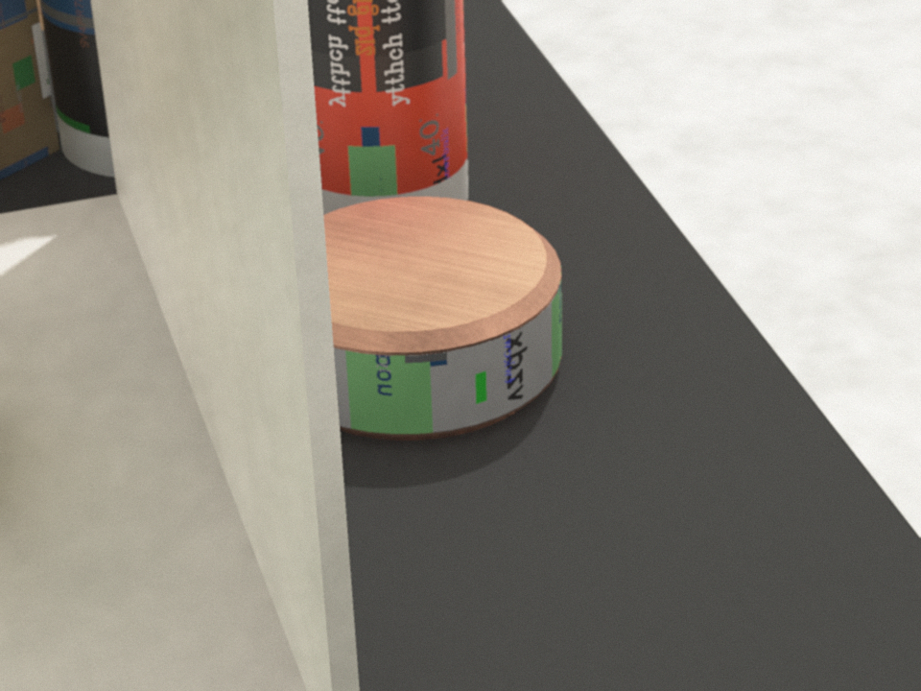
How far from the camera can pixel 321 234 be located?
1.161ft

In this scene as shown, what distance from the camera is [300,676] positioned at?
449mm

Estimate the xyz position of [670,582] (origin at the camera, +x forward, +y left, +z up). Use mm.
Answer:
(483, -52, -58)

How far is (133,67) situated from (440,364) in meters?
0.119

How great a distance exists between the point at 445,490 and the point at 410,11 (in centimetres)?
16.2

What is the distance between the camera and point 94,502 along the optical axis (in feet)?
1.667

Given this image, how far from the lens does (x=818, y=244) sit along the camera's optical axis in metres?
1.922

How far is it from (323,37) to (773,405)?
180 mm

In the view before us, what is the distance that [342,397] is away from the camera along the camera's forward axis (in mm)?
531

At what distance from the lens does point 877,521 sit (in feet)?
1.644

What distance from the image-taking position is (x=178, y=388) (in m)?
0.553

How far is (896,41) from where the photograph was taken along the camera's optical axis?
7.657 ft

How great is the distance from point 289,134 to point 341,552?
93mm

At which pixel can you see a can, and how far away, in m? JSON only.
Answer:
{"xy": [438, 316], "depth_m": 0.526}

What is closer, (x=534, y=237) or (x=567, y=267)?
(x=534, y=237)

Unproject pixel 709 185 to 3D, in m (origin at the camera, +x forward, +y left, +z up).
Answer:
(2.034, -0.258, 0.165)

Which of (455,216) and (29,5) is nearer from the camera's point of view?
(455,216)

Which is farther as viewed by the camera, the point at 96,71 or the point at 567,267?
the point at 96,71
